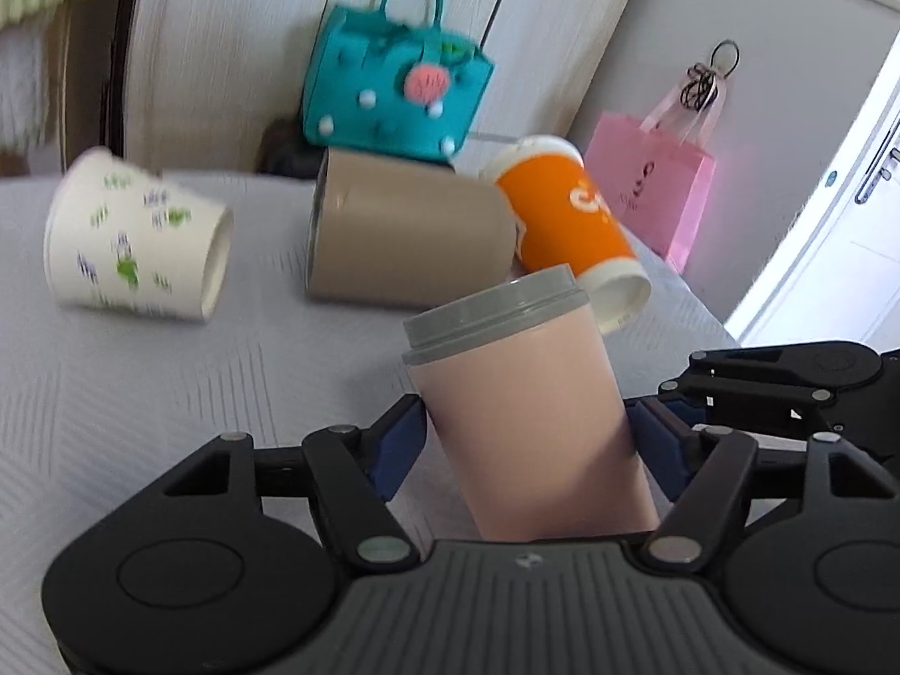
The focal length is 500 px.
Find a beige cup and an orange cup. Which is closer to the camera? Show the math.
Beige cup: pixel (510, 370), depth ≈ 12.9 cm
Orange cup: pixel (566, 220), depth ≈ 31.1 cm
Comparison: 12.9 < 31.1
Closer: beige cup
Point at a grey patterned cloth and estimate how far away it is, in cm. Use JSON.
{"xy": [148, 373], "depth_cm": 16.3}
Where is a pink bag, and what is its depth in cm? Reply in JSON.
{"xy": [654, 178], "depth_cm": 96.5}
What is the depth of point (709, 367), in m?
0.202
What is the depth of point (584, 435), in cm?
13.1
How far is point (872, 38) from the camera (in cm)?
61.9
